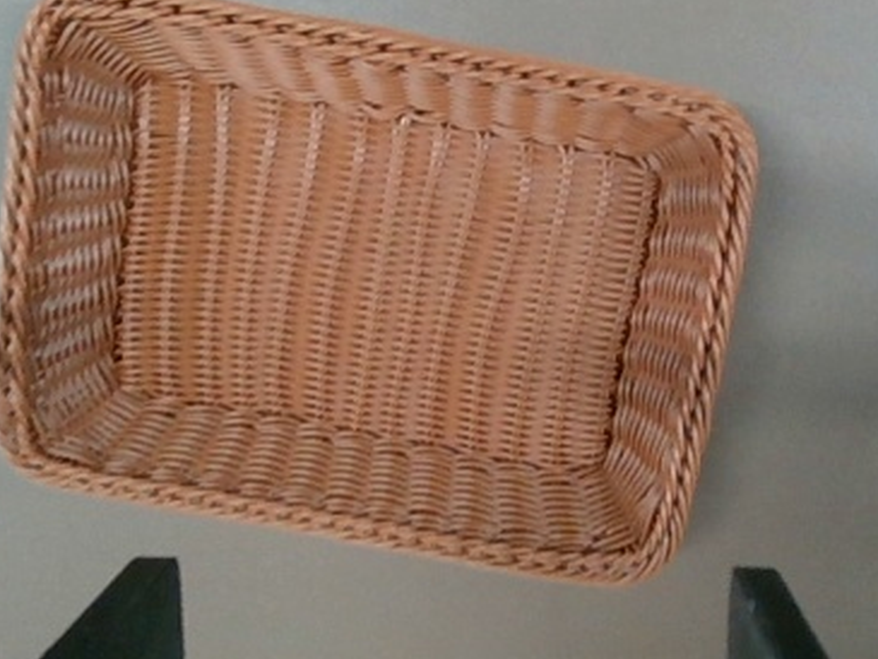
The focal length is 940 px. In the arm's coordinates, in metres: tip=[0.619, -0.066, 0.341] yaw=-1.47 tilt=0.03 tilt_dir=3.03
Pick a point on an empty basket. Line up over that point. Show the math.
Empty basket: at (703, 325)
Spot straight below the gripper: (501, 305)
Offset right in the picture ≈ 0.097 m
Offset up in the picture ≈ -0.003 m
Picture right, in the arm's axes = (cos(yaw), sin(yaw)) = (cos(-1.47), sin(-1.47)) = (0.101, -0.995)
Picture up, in the arm's axes = (-sin(yaw), cos(yaw)) = (0.995, 0.101)
Move = offset right × picture right + offset up × picture up = 0.097 × (0.101, -0.995) + (-0.003) × (0.995, 0.101) = (0.007, -0.097) m
Goal = tip + move = (0.619, -0.066) + (0.007, -0.097) = (0.626, -0.163) m
Length of the move = √(0.007² + (-0.097)²) = 0.097 m
Lined up before the move (within 0.02 m)? 0.097 ≥ 0.02, so no
